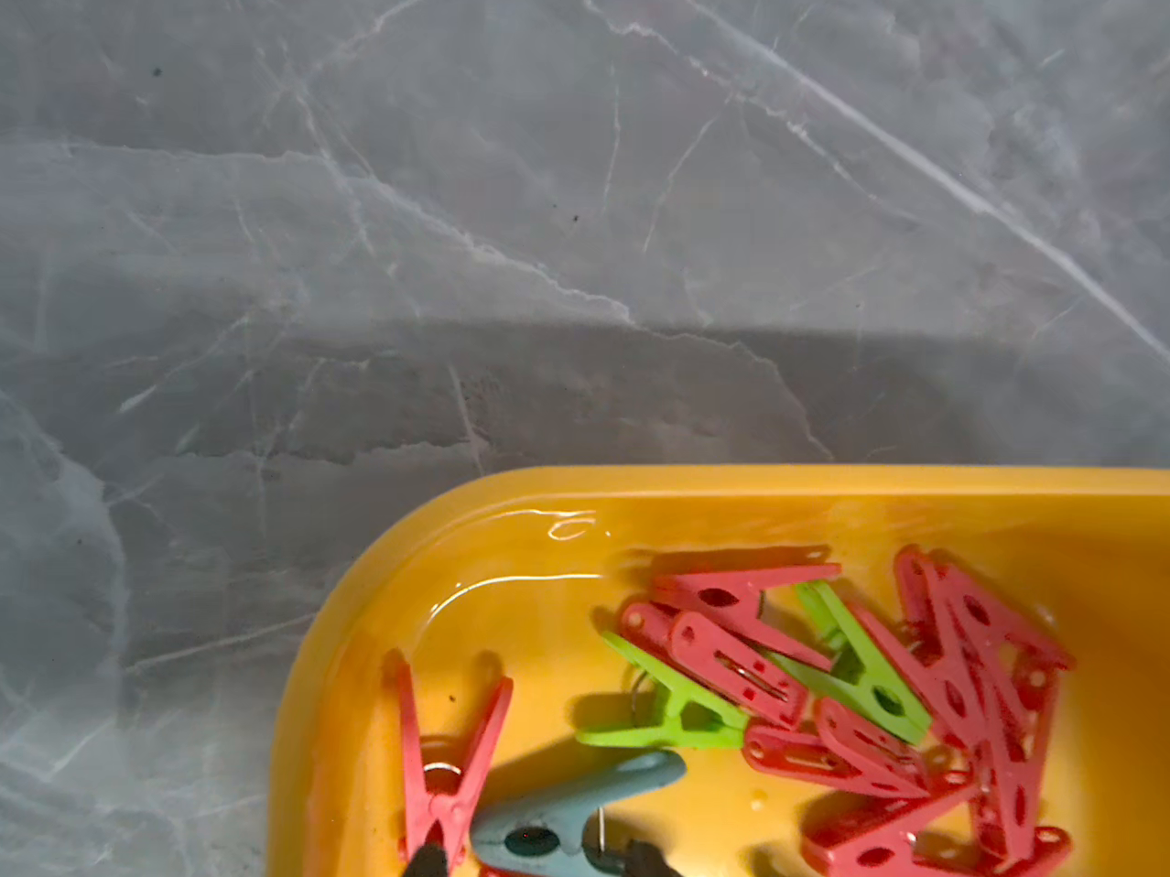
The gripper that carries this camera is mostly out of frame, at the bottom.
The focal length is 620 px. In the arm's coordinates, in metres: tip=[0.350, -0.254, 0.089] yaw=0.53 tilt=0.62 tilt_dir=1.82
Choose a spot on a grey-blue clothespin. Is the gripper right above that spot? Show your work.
Grey-blue clothespin: at (528, 834)
Where the gripper would land: (496, 767)
Offset right in the image ≈ 0.010 m
Offset up in the image ≈ -0.017 m
Image right, in the arm's axes = (cos(yaw), sin(yaw)) = (cos(0.53), sin(0.53)) = (0.863, 0.506)
Image up, in the arm's axes = (-sin(yaw), cos(yaw)) = (-0.506, 0.863)
Move = offset right · image right + offset up · image up = 0.010 · (0.863, 0.506) + (-0.017) · (-0.506, 0.863) = (0.017, -0.010) m
Target = tip + move = (0.350, -0.254) + (0.017, -0.010) = (0.367, -0.264) m
Length of the move = √(0.017² + (-0.010)²) = 0.01972 m
Lined up (within 0.02 m)? 0.01972 < 0.02, so yes
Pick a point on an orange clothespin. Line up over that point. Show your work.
Orange clothespin: at (437, 811)
Where the gripper would land: (496, 767)
Offset right in the image ≈ -0.014 m
Offset up in the image ≈ -0.009 m
Image right, in the arm's axes = (cos(yaw), sin(yaw)) = (cos(0.53), sin(0.53)) = (0.863, 0.506)
Image up, in the arm's axes = (-sin(yaw), cos(yaw)) = (-0.506, 0.863)
Move = offset right · image right + offset up · image up = -0.014 · (0.863, 0.506) + (-0.009) · (-0.506, 0.863) = (-0.008, -0.015) m
Target = tip + move = (0.350, -0.254) + (-0.008, -0.015) = (0.342, -0.269) m
Length of the move = √((-0.008)² + (-0.015)²) = 0.017 m
Lined up already (within 0.02 m)? 0.017 < 0.02, so yes
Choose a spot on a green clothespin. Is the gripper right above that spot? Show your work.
Green clothespin: at (863, 681)
Where the gripper would land: (496, 767)
Offset right in the image ≈ 0.106 m
Offset up in the image ≈ 0.019 m
Image right, in the arm's axes = (cos(yaw), sin(yaw)) = (cos(0.53), sin(0.53)) = (0.863, 0.506)
Image up, in the arm's axes = (-sin(yaw), cos(yaw)) = (-0.506, 0.863)
Move = offset right · image right + offset up · image up = 0.106 · (0.863, 0.506) + 0.019 · (-0.506, 0.863) = (0.082, 0.070) m
Target = tip + move = (0.350, -0.254) + (0.082, 0.070) = (0.432, -0.184) m
Length of the move = √(0.082² + 0.070²) = 0.108 m
Lined up (within 0.02 m)? 0.108 ≥ 0.02, so no
